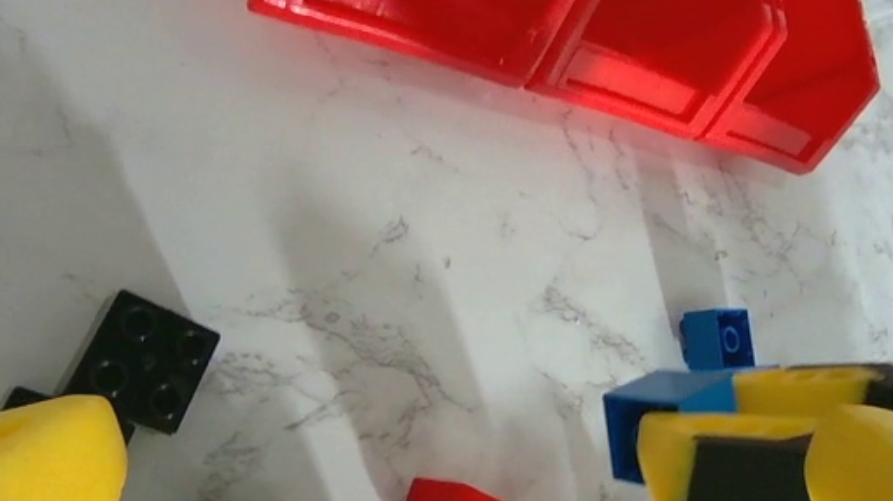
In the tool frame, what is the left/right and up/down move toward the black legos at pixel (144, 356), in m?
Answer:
0.089 meters to the left, then 0.052 meters down
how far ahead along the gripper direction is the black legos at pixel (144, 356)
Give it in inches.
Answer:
3.0 inches
